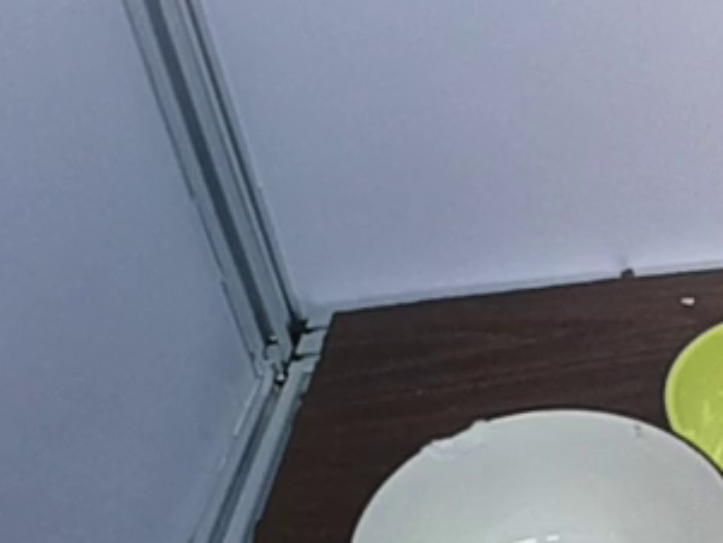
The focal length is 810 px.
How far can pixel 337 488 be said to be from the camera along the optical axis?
0.34 meters

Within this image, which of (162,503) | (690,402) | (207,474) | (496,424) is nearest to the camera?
(496,424)

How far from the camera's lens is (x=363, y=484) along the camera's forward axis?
341 millimetres

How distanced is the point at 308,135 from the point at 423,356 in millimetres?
152

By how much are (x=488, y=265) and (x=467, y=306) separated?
4.5 cm

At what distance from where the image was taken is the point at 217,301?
1.582ft

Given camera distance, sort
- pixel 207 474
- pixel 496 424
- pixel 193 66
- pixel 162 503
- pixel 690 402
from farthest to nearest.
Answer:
pixel 193 66 > pixel 207 474 > pixel 162 503 > pixel 690 402 > pixel 496 424

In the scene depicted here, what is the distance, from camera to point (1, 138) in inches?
12.07

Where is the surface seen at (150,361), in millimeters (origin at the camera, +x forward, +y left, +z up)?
(392, 105, -43)

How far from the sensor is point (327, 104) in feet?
1.53

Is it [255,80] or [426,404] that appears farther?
[255,80]

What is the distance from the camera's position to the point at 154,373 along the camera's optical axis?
1.285 ft

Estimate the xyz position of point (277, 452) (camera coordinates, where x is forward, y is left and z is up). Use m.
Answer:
(0.388, 0.042, -0.088)

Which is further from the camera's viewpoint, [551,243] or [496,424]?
[551,243]

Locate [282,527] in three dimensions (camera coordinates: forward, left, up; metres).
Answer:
(0.329, 0.034, -0.108)

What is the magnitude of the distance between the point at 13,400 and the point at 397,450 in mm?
169

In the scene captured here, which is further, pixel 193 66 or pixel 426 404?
pixel 193 66

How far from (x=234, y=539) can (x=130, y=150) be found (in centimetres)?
20.8

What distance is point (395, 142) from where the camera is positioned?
471 millimetres

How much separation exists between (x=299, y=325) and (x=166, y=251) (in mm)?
128

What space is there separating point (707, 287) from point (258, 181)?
0.27 meters

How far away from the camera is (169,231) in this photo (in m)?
0.44

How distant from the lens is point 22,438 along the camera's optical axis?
0.28 m
